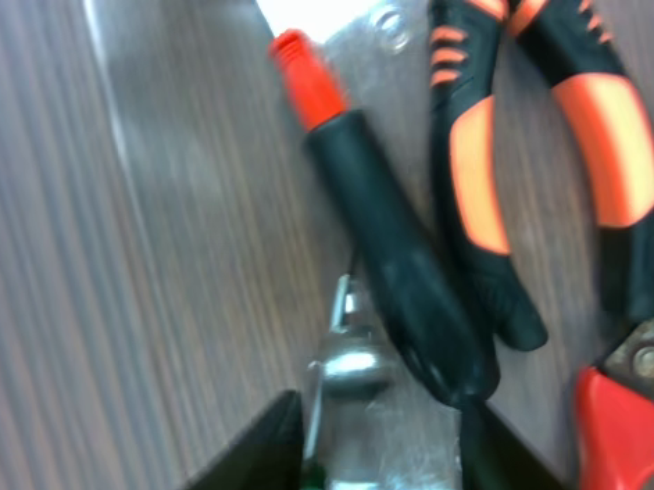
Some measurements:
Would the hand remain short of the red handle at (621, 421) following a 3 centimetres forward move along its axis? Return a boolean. false
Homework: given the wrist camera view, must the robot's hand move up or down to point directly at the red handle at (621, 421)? down
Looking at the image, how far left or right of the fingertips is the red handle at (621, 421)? right by 6.1 centimetres
